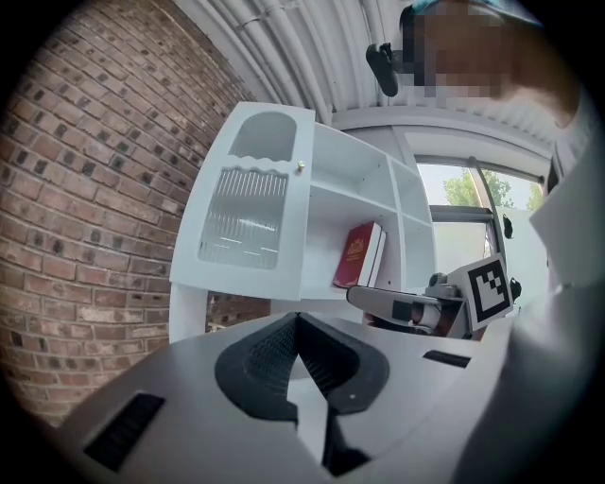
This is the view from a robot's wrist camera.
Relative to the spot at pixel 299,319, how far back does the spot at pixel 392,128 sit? ~938 mm
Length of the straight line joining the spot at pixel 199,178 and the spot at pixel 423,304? ~489 mm
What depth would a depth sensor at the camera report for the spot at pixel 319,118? ~946 mm
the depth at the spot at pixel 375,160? ~613 mm
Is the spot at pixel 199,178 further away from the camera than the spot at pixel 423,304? yes
